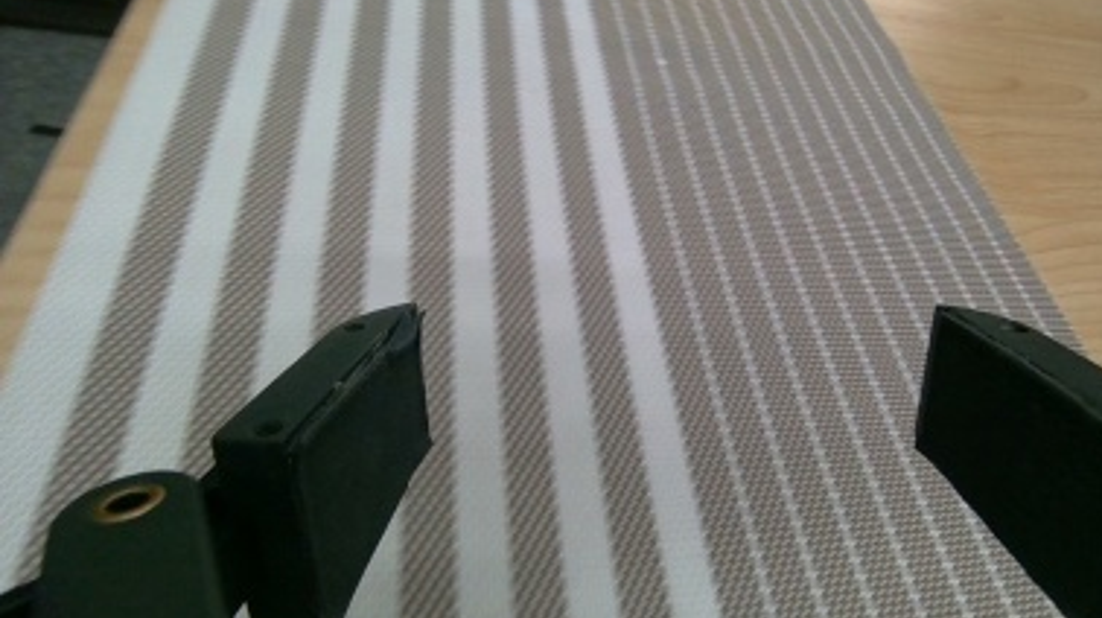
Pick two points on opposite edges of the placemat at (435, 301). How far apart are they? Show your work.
Real size ≈ 29.8 cm
Opposite edges: (42, 301), (1050, 301)
Apparent size = 1050 − 42 = 1008 px
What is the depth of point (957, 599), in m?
0.15
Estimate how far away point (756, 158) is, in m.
0.23
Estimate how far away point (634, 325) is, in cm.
17.8
